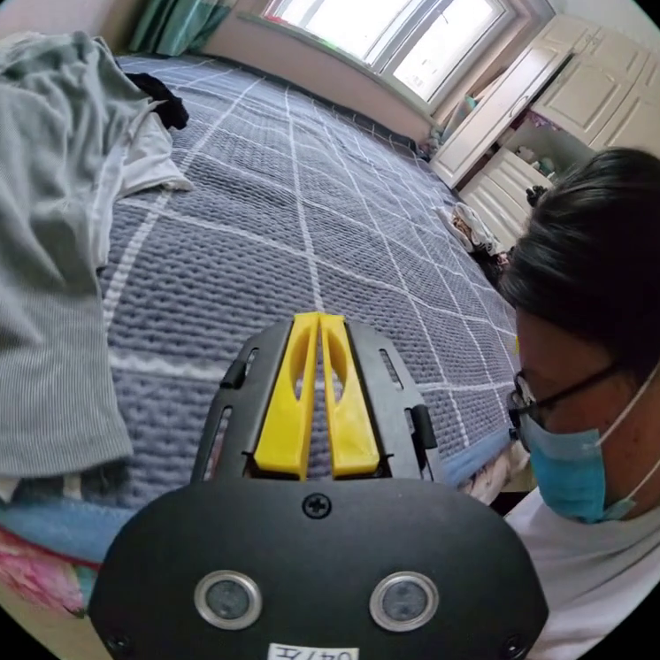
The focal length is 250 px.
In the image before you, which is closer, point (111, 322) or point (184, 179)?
point (111, 322)

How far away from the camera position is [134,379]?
0.147m

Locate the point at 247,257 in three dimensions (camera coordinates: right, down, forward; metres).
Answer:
(-0.097, -0.084, 0.273)

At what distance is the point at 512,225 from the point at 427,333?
1.617m

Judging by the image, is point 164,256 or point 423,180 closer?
point 164,256

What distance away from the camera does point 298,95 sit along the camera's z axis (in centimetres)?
132.4

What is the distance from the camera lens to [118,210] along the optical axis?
195 millimetres

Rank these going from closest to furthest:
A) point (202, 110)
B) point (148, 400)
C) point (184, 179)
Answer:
point (148, 400)
point (184, 179)
point (202, 110)

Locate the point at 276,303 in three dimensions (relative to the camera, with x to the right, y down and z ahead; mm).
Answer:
(-58, -29, 264)

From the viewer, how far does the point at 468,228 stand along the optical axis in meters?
1.026

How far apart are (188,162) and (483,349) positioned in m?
0.725

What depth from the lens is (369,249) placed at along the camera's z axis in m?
0.472

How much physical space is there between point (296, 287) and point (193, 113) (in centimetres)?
57.6

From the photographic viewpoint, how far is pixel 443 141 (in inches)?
72.26

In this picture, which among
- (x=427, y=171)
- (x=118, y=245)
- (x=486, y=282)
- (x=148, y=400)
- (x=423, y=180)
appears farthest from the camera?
(x=427, y=171)

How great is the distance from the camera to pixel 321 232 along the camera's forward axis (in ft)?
1.315

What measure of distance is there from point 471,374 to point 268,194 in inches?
20.02

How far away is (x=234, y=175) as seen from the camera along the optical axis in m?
0.360

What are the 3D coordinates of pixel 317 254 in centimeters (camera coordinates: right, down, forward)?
(-1.9, -11.2, 35.8)

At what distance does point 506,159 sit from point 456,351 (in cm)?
195.1

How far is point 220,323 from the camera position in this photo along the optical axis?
21.5 centimetres

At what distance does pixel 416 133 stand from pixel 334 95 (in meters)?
0.895

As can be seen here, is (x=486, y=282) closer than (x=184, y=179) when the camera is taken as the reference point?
No
